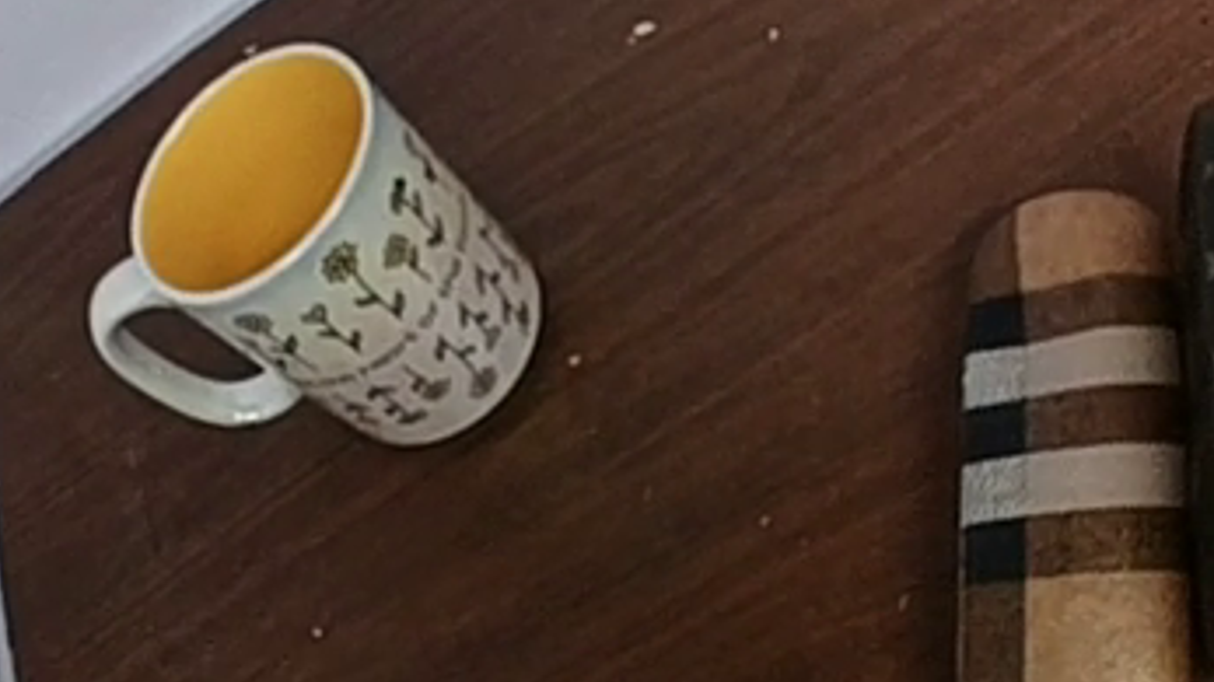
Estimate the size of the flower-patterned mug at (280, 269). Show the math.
Physical span ≈ 13.4 cm
Endpoints: (164, 137), (433, 442)
Span in pixels = √((433 − 164)² + (442 − 137)²) = 407 px
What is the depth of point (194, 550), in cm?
42.9
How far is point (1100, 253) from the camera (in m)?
0.305
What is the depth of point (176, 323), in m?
0.493
